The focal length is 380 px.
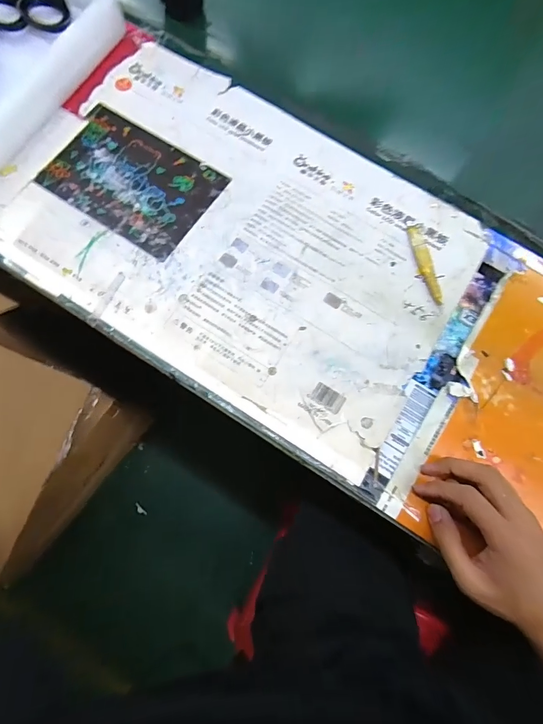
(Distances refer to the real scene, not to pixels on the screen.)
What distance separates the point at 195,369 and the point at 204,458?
2.657ft

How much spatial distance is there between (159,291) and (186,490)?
2.798ft

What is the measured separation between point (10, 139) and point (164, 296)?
0.283 metres

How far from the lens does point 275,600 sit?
1.568 ft

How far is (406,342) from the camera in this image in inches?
17.28

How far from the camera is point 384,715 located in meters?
0.390

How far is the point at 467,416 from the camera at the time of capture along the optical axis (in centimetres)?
41.5

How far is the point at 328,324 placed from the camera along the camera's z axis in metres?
0.439

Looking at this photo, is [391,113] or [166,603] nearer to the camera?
[166,603]

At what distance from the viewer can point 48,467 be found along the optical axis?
562mm

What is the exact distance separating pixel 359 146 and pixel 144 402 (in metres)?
1.011

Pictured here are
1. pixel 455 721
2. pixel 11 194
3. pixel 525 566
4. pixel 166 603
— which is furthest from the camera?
pixel 166 603

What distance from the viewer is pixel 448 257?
467 millimetres

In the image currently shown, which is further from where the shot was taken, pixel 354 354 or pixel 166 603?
pixel 166 603

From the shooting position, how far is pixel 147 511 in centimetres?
108.6

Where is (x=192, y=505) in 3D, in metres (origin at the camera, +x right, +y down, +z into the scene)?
(-0.239, 0.432, 1.128)

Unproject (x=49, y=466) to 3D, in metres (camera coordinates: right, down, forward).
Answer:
(-0.333, 0.157, 0.563)

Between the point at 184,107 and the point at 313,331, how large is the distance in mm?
364

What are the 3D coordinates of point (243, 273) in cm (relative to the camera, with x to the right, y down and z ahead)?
(-3.4, -10.7, 45.1)

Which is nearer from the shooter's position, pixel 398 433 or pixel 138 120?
pixel 398 433

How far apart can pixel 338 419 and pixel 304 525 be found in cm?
18.6

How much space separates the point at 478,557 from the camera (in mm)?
344

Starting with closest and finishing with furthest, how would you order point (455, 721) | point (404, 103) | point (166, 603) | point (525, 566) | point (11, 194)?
point (525, 566)
point (455, 721)
point (11, 194)
point (166, 603)
point (404, 103)
